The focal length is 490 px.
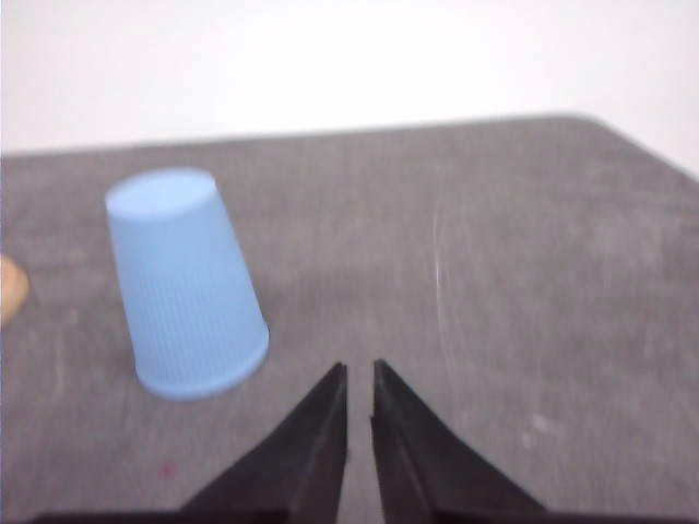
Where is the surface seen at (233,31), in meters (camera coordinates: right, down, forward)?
(-0.161, -0.293, 0.633)

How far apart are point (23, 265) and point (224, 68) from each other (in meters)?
0.380

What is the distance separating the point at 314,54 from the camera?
655 millimetres

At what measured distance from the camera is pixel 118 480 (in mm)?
229

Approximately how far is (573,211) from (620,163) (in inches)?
4.97

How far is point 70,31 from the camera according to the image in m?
0.616

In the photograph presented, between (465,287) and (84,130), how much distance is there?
589mm

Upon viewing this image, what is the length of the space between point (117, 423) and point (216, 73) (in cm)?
52.4

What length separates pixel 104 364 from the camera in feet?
0.965

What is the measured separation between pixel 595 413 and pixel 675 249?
0.187 m

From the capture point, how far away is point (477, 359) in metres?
0.283

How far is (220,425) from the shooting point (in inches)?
9.97

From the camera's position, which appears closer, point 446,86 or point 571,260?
point 571,260

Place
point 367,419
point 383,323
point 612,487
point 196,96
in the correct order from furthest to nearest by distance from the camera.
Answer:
point 196,96 > point 383,323 > point 367,419 > point 612,487

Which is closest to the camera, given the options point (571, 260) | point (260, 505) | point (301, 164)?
point (260, 505)

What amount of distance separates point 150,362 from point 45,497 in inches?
3.23

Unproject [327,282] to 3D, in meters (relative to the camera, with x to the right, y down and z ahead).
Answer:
(-0.023, 0.016, 0.353)

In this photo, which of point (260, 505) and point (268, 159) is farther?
point (268, 159)

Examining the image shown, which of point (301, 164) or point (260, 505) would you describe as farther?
point (301, 164)

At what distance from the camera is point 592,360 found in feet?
0.915

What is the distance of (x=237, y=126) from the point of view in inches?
27.32

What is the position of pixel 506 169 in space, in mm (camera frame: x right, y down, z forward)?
(150, -93, 505)

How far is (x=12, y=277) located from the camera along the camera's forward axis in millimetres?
370
